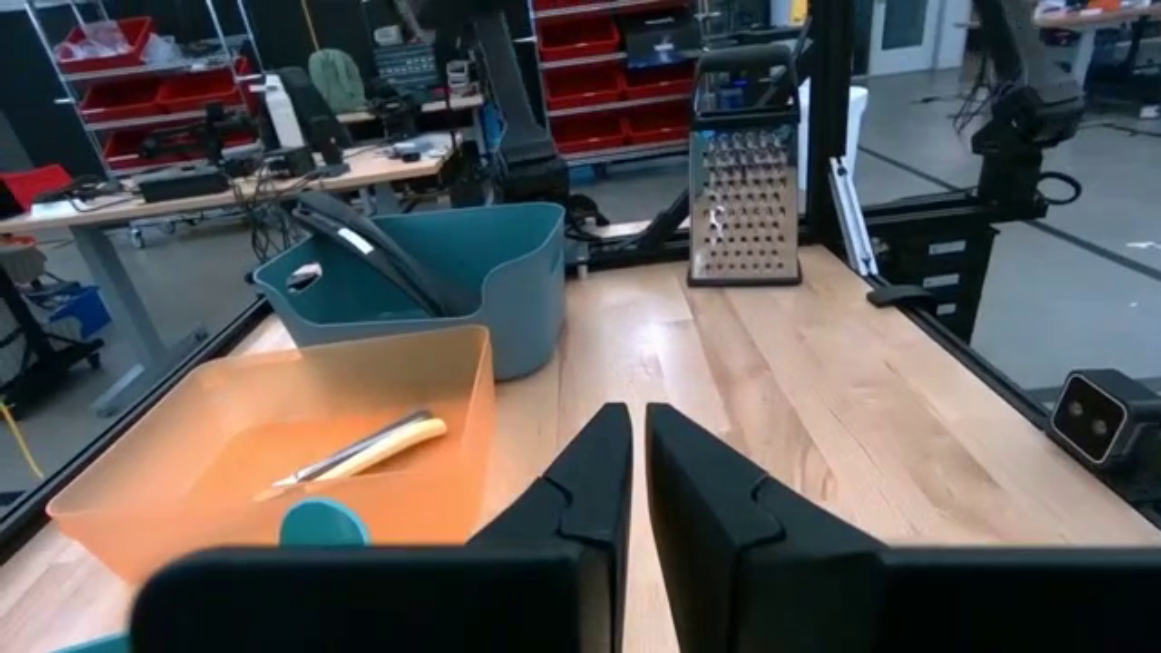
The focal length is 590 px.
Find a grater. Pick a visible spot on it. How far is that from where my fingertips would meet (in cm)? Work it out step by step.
Where the fingertips would meet: pixel (639, 434), depth: about 11.0 cm
Grater: pixel (744, 133), depth: about 63.5 cm
Forward = object depth - fingertip depth = 63.5 - 11.0 = 52.5 cm
Right of the fingertips: about 16.3 cm
Down from the fingertips: about -23.5 cm
Distance = sqrt(forward^2 + right^2 + down^2) = sqrt(52.5^2 + 16.3^2 + (-23.5)^2) = 59.8 cm
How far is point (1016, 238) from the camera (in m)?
3.05
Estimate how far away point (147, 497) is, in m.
0.43
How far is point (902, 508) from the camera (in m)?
0.36
